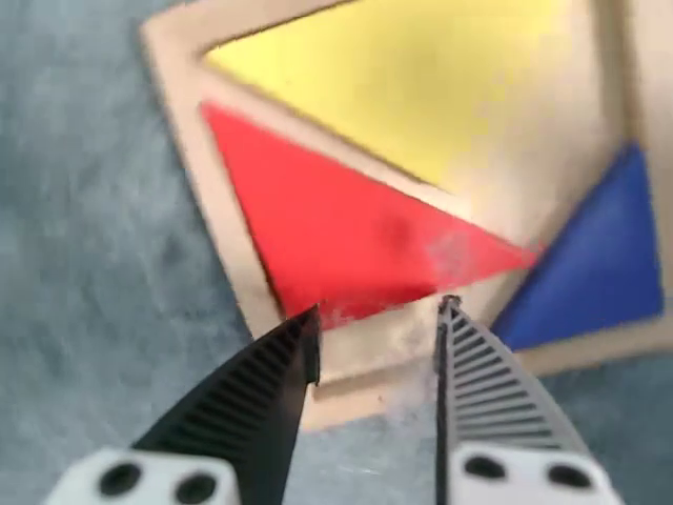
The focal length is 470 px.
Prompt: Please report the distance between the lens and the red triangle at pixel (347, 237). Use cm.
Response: The estimated depth of the red triangle at pixel (347, 237) from the camera is 14 cm.

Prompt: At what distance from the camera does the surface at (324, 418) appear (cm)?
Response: Looking through the camera, the surface at (324, 418) is about 15 cm away.

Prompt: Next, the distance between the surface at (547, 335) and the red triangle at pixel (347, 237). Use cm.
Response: The Euclidean distance from the surface at (547, 335) to the red triangle at pixel (347, 237) measures 6 cm.

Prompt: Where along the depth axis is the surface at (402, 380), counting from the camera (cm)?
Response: The z-distance from the camera to the surface at (402, 380) is 15 cm.

